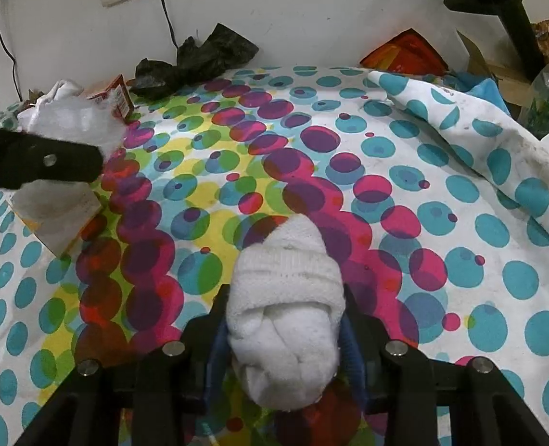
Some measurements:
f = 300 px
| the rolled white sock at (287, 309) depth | 93 millimetres |
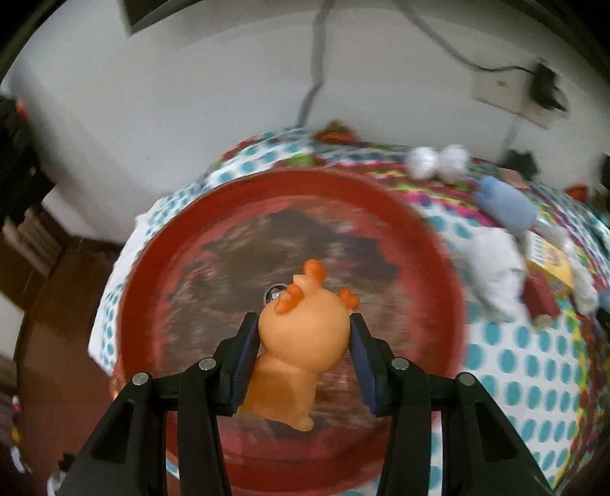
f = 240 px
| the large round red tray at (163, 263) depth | 248 millimetres |
